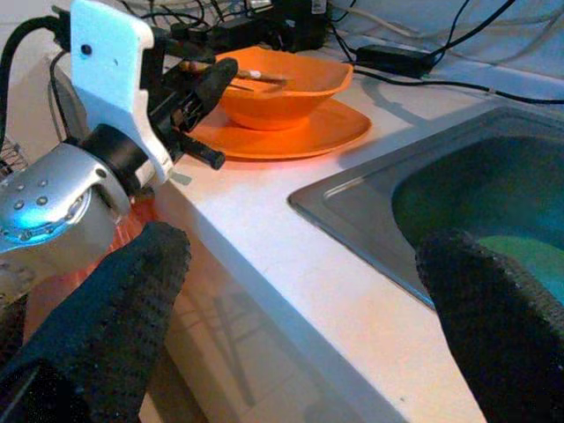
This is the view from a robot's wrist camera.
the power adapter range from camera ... 0.605 m
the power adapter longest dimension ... 0.135 m
